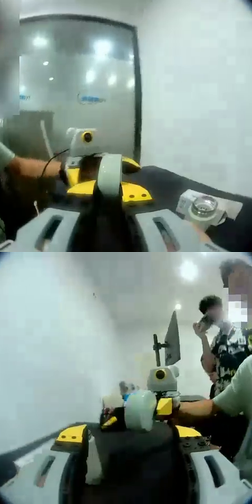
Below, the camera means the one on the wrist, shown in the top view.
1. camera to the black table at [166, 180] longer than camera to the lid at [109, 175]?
Yep
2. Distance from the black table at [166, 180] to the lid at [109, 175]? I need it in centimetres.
60.7 cm
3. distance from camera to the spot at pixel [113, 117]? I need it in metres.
1.030 m
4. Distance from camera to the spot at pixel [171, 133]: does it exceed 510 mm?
Yep
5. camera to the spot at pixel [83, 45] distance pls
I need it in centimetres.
90.4 cm
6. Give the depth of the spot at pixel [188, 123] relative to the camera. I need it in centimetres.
63.9 cm
